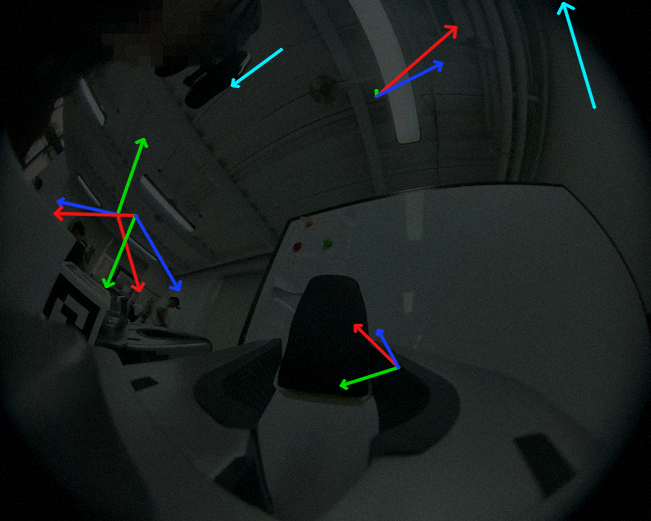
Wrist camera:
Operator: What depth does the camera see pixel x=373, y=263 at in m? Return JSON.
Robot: {"estimate_m": 0.32}
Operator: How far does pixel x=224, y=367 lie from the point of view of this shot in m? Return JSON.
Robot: {"estimate_m": 0.06}
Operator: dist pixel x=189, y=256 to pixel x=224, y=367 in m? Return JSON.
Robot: {"estimate_m": 5.09}
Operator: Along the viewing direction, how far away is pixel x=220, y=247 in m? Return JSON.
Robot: {"estimate_m": 2.95}
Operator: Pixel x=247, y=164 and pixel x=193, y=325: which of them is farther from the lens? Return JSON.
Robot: {"estimate": "pixel x=193, y=325"}
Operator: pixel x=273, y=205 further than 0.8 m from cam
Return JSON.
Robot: {"estimate": true}
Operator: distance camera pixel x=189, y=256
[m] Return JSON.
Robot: {"estimate_m": 3.47}
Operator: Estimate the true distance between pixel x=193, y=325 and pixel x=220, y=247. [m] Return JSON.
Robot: {"estimate_m": 1.73}
